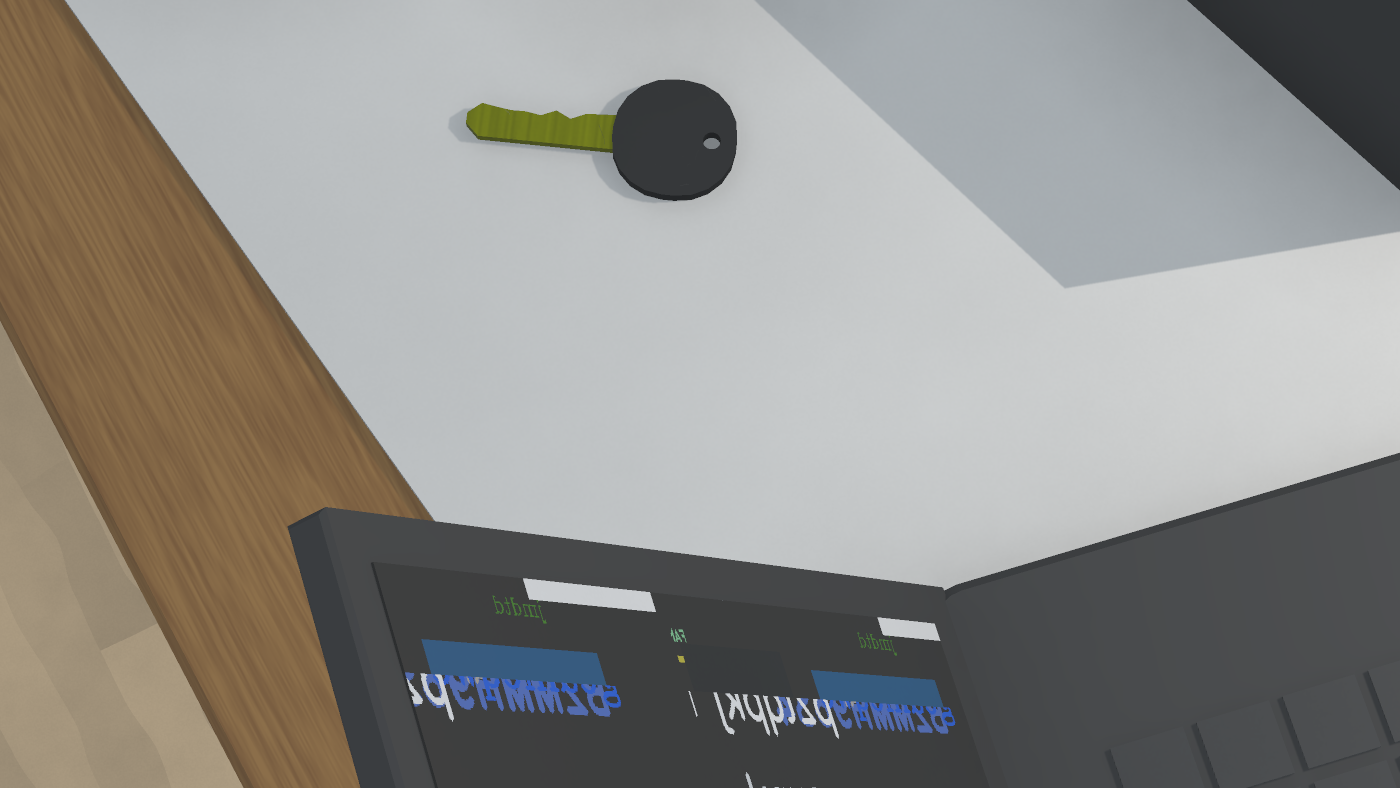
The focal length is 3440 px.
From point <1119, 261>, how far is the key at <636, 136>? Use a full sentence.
Measured point to point, point <1119, 261> and the key at <636, 136> are 4.4 inches apart.
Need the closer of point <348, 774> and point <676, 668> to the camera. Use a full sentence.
When point <348, 774> and point <676, 668> are compared by distance to the camera, the closer is point <676, 668>.
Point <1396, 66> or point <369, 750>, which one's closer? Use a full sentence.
Of point <1396, 66> and point <369, 750>, the one nearer the lens is point <369, 750>.
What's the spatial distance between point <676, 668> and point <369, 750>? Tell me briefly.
The straight-line distance between point <676, 668> and point <369, 750> is 3.7 inches.
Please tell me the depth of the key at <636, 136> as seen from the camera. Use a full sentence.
In camera coordinates, the key at <636, 136> has a depth of 30.1 inches.
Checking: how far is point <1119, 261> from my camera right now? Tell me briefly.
Along the camera's viewing axis, point <1119, 261> is 29.9 inches out.
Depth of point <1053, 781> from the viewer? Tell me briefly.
The camera is separated from point <1053, 781> by 28.0 inches.
